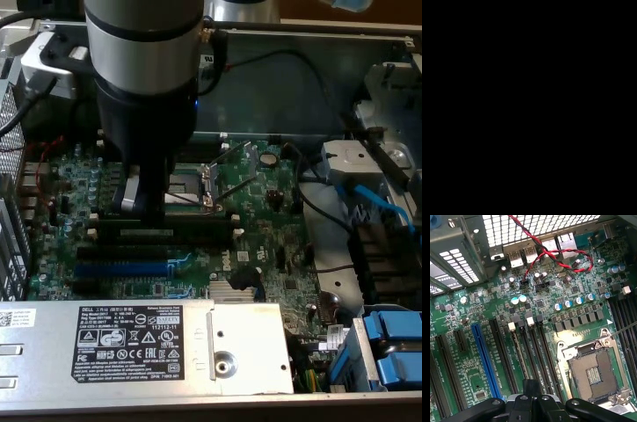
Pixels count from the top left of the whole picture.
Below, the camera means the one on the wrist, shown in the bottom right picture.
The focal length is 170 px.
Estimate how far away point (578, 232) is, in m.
0.181
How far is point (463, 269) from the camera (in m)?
0.137
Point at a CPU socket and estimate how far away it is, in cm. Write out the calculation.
Location: (594, 372)
Edges: (584, 342), (601, 403)
Apparent span = √((601 - 584)² + (403 - 342)²) = 63 px
Real span ≈ 7.6 cm
Depth = focal length · real span / apparent span = 170 · 7.6 / 63 = 20.5 cm
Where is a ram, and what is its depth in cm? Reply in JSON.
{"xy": [518, 353], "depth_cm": 19.6}
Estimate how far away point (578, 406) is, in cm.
8.8
